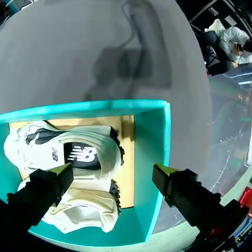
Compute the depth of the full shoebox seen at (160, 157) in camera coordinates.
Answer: about 12.7 cm
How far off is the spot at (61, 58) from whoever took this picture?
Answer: about 20.3 cm
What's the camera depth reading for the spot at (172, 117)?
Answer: about 26.8 cm
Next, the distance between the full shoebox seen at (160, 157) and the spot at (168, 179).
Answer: about 5.0 cm
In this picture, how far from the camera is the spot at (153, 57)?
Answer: about 24.3 cm
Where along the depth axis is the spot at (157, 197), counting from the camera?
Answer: about 12.5 cm
